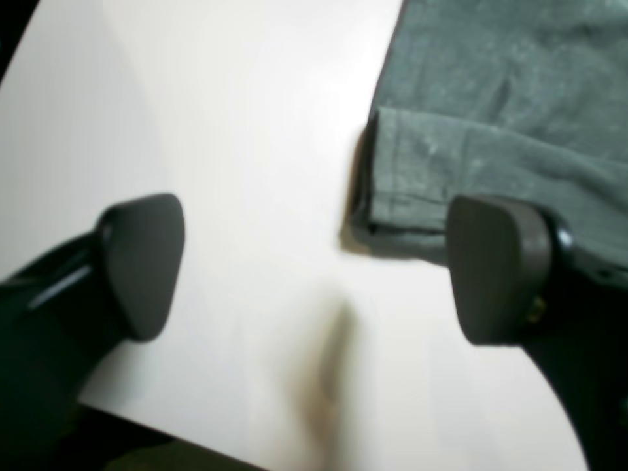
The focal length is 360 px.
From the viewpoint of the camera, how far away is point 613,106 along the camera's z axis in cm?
17.4

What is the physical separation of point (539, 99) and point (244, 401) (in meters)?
0.20

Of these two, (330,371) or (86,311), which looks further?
(330,371)

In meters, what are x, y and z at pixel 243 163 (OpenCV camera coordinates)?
(-0.035, -0.036, 0.179)

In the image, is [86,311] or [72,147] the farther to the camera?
[72,147]

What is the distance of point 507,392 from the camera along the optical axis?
0.547 ft

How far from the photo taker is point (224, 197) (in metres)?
0.18

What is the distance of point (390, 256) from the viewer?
0.17 metres

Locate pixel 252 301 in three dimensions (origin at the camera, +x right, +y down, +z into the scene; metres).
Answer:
(-0.029, 0.032, 0.172)

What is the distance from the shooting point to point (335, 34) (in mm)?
185

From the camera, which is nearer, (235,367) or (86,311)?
(86,311)

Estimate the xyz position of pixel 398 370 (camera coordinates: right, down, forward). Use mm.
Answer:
(40, 64, 168)

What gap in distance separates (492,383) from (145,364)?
16.5 cm

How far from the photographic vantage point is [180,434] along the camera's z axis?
165 millimetres

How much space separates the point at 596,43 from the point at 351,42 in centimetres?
12.3

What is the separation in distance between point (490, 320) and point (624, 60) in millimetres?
192

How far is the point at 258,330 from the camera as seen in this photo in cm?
17.0

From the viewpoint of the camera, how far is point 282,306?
17.1 centimetres

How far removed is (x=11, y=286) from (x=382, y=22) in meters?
0.20

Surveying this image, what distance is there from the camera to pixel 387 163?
15.7 cm

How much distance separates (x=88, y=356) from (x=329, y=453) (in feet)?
0.43
